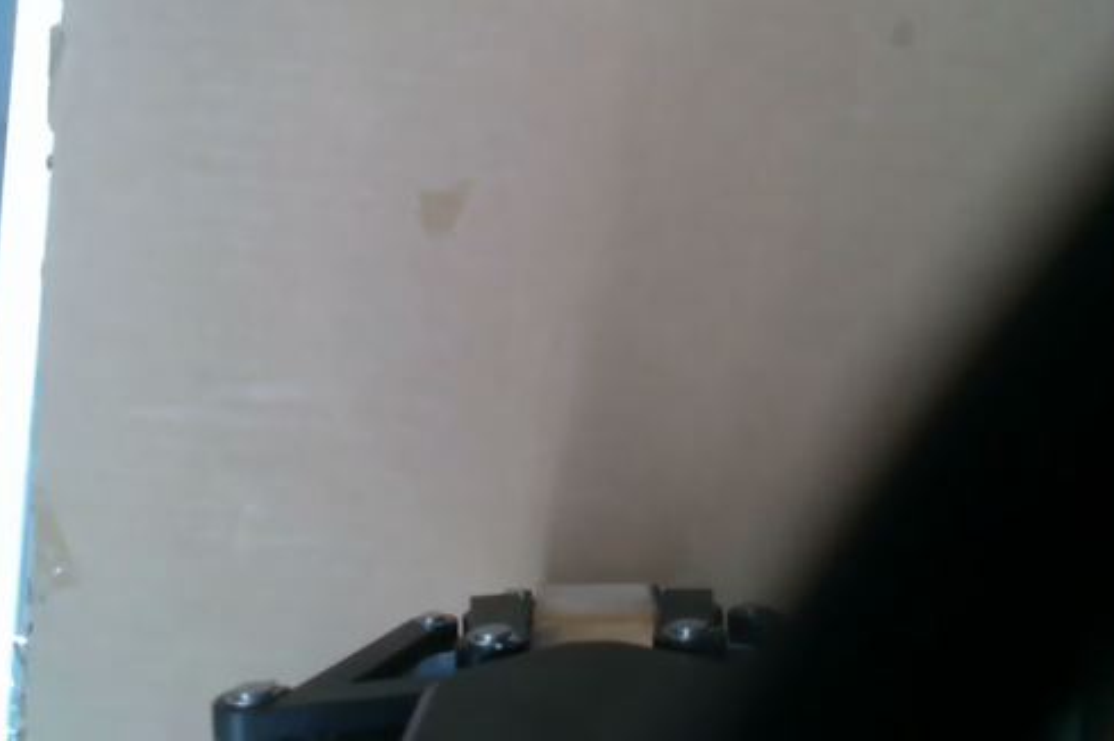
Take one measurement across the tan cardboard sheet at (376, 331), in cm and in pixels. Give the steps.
True span ≈ 24.9 cm
Opposite edges: (44, 331), (962, 331)
Apparent span = 962 - 44 = 918 px
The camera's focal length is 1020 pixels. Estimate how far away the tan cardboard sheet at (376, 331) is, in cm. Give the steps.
Distance from the camera = focal length * true span / apparent span = 1020 * 24.9 / 918 = 27.7 cm
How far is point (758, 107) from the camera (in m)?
0.280
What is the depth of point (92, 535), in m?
0.278
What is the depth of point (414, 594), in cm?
28.0
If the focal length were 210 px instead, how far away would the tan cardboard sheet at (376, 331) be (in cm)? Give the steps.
Distance from the camera = focal length * true span / apparent span = 210 * 24.9 / 918 = 5.7 cm
